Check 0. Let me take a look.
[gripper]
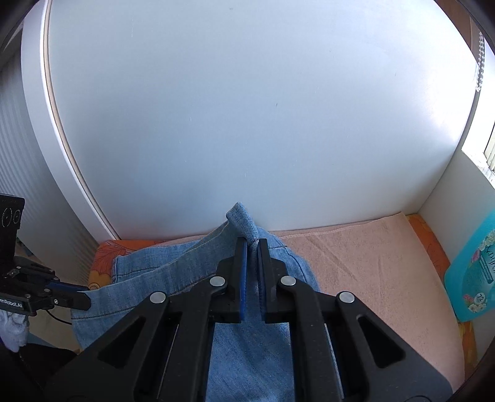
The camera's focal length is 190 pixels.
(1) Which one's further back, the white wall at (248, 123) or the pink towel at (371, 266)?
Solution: The pink towel
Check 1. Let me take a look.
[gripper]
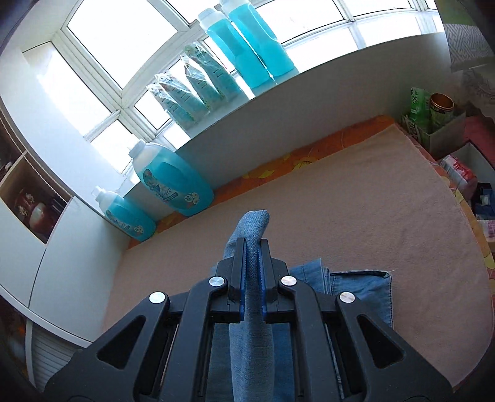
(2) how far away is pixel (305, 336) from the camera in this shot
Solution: 4.8 cm
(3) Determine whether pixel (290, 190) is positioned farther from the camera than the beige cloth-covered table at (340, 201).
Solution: Yes
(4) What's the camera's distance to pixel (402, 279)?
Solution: 17.9 cm
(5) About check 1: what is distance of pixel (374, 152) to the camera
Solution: 33.7 cm
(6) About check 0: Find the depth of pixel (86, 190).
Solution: 17.3 cm
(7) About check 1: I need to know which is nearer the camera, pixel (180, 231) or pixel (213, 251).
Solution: Pixel (213, 251)
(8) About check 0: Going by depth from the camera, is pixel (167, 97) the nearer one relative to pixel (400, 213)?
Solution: Yes
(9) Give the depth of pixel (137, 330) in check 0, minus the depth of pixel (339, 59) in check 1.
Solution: -25.8 cm
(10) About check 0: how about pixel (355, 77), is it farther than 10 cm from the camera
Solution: Yes
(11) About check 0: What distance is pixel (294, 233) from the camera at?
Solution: 28.1 cm
